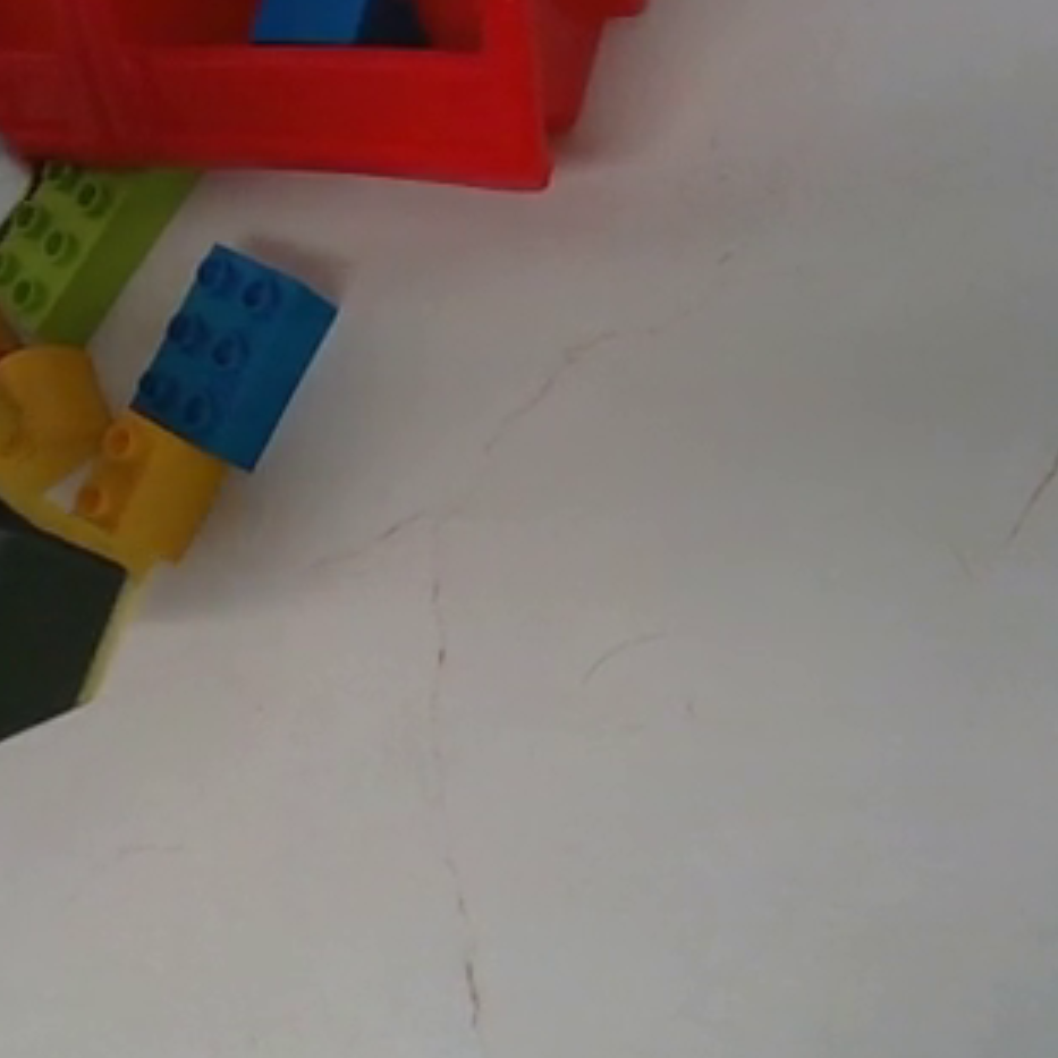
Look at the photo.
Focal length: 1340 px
A tool is carried from the yellow lego located at (151, 488) straight over to the small blue lego located at (331, 5). Does it head left or right in the picture?
Answer:
right
If this photo is mirrored horizontally, which side of the small blue lego located at (331, 5) will the yellow lego located at (151, 488) be on, right or left?
Answer:
right
